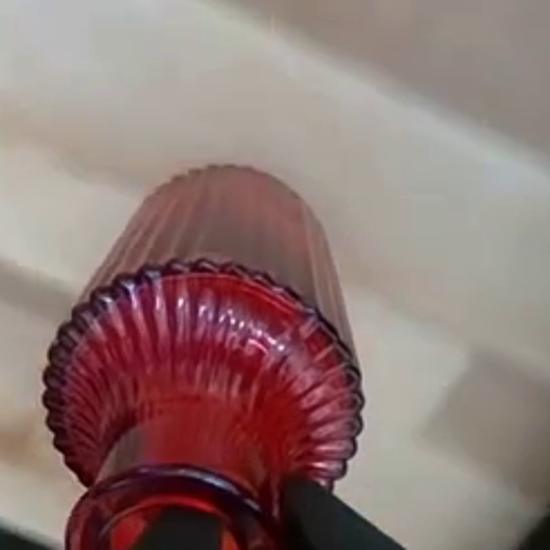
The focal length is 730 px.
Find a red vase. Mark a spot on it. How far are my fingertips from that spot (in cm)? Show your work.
Where the fingertips would meet: pixel (243, 509), depth: about 10.9 cm
Red vase: pixel (202, 401), depth: about 11.7 cm
Ahead = object depth - fingertip depth = 11.7 - 10.9 = 0.8 cm
Right of the fingertips: about -0.6 cm
Down from the fingertips: about -1.6 cm
Total distance = sqrt(ahead^2 + right^2 + down^2) = sqrt(0.8^2 + (-0.6)^2 + (-1.6)^2) = 1.9 cm
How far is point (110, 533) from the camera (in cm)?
10.0
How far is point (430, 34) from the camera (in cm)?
17.8
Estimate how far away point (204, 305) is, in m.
0.12
